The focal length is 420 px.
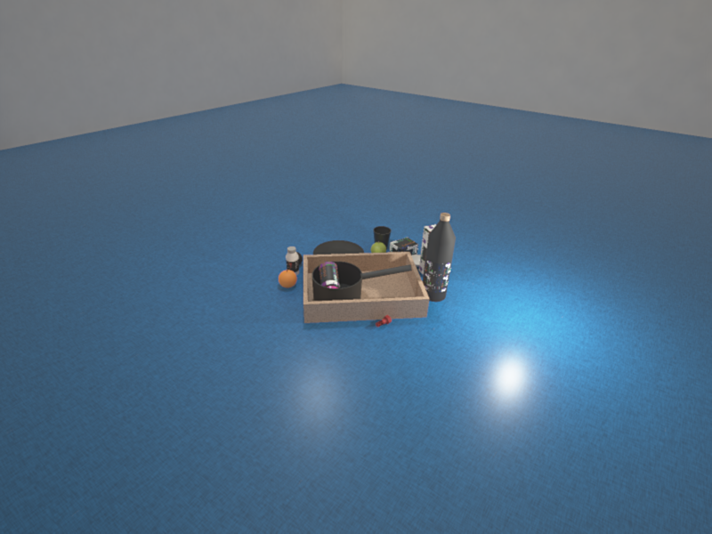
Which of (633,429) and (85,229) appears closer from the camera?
(633,429)

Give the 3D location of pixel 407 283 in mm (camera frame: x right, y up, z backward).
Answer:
(188, -60, -1550)

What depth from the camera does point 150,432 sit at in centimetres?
100.1

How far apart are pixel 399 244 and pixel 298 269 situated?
0.41 metres

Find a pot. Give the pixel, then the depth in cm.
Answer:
(347, 279), 151.6 cm

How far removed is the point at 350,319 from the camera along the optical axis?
4.466 feet

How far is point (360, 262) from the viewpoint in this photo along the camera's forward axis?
1591mm

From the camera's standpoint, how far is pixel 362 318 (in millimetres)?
1365

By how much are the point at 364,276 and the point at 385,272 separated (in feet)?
0.24

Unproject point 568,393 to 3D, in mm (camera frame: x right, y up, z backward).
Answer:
(568, -339, -1130)

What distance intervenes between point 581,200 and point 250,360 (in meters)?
1.94

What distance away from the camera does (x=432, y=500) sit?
2.883 feet

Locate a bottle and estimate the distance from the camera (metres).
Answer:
[439, 259], 1.372 metres

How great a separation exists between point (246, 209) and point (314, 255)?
2.213 ft

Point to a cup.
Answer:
(382,235)

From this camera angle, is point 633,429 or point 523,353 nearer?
point 633,429

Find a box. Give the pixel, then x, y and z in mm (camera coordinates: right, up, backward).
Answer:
(404, 246), at (193, 83, -1677)

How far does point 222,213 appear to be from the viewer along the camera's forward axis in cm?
202.3

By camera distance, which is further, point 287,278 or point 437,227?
point 287,278

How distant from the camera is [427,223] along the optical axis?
1.98 m

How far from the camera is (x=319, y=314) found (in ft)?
4.39
